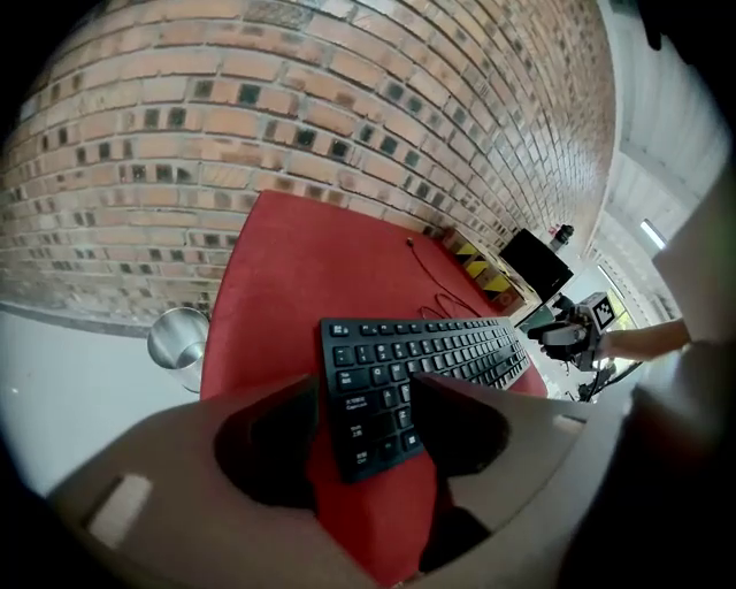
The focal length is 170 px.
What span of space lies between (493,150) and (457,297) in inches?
21.61

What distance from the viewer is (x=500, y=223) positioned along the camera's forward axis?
73.8 centimetres

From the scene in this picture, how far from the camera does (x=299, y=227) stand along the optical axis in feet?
0.943

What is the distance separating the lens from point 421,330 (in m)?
0.198

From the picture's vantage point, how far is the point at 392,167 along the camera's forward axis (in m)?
0.403

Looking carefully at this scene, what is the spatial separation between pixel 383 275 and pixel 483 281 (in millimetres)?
424

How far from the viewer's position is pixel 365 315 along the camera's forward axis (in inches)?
8.39

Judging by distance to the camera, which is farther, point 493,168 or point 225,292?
point 493,168

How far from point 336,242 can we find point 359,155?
0.807ft

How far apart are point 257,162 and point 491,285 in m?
0.721

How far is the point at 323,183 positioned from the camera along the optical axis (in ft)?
1.258

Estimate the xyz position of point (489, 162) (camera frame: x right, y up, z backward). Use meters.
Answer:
(0.427, 0.452, -0.452)

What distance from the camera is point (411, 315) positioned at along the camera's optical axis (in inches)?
9.89

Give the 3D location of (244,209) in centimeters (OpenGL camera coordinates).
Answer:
(-30.4, 20.3, -35.6)

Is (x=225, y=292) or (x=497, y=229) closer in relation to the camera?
(x=225, y=292)

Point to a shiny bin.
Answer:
[177,342]

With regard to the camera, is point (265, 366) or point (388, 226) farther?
point (388, 226)

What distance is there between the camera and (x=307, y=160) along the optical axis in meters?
0.328
